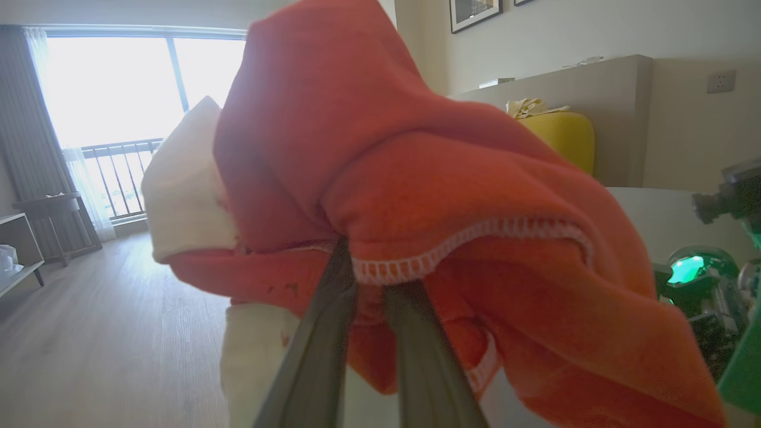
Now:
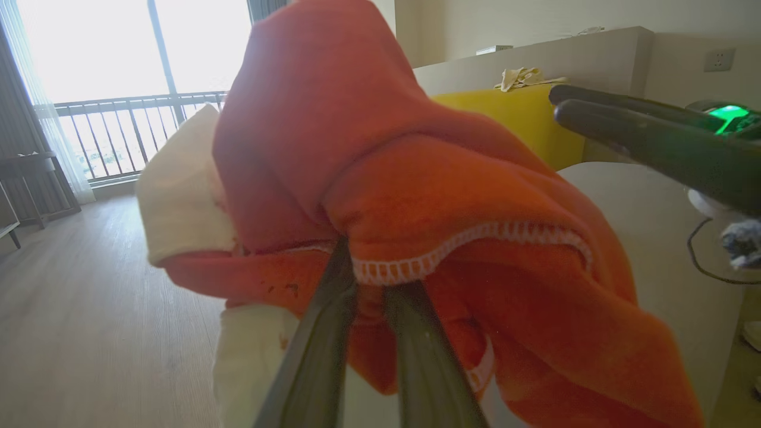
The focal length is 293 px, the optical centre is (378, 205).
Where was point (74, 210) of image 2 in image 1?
[96, 247]
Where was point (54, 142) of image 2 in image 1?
[80, 183]
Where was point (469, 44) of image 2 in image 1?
[472, 79]
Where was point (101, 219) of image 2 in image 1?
[122, 255]
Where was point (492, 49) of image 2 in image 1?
[494, 82]
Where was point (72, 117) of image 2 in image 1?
[97, 159]
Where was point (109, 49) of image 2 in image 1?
[133, 94]
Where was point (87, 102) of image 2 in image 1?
[112, 145]
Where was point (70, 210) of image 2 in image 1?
[92, 248]
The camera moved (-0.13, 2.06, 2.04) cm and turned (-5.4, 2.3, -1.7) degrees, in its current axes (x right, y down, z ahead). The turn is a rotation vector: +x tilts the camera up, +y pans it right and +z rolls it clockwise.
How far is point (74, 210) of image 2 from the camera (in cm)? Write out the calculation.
Same point in image 1: (96, 247)
Lens distortion: too large to triangulate
Depth ≈ 225.5 cm
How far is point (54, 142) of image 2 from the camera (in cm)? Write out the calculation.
Same point in image 1: (80, 183)
Lens distortion: too large to triangulate
Depth ≈ 222.3 cm
